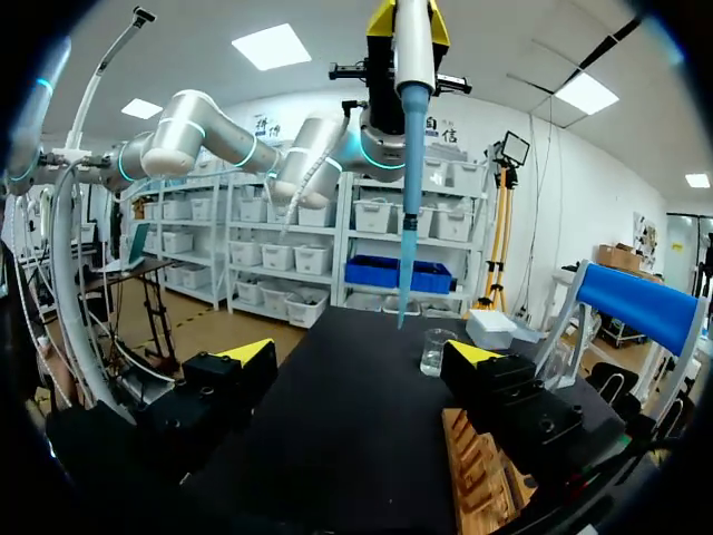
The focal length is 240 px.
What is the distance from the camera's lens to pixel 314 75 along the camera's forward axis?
6.321ft

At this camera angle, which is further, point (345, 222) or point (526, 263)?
point (526, 263)

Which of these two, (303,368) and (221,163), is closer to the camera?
(303,368)

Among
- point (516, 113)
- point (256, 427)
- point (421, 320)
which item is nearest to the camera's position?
point (256, 427)

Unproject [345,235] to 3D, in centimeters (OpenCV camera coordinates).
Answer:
(-12.4, -19.6, 188.2)

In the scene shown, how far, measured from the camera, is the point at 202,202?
80.17 inches

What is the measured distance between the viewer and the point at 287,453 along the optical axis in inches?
8.44

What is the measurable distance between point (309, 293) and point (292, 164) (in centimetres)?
194.4

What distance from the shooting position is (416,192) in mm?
125

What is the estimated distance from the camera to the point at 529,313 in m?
2.236

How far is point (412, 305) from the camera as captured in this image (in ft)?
7.034

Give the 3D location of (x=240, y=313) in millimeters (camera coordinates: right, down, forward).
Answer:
(-1274, 563, 2193)

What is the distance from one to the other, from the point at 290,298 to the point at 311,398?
68.64 inches

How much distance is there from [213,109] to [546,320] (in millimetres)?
3121

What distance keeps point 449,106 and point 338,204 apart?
1.702 m

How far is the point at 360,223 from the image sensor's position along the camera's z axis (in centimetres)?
179.7

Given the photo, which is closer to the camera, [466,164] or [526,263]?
[466,164]

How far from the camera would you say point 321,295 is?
7.070ft

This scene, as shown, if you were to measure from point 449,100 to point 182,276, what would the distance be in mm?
3797

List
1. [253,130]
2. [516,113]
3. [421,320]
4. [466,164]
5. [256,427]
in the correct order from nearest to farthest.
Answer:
1. [256,427]
2. [421,320]
3. [466,164]
4. [516,113]
5. [253,130]

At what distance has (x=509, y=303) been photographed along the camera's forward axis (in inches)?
88.67

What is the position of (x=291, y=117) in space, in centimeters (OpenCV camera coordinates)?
(-82.5, -167.7, 231.6)

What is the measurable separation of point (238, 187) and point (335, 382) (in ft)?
8.636
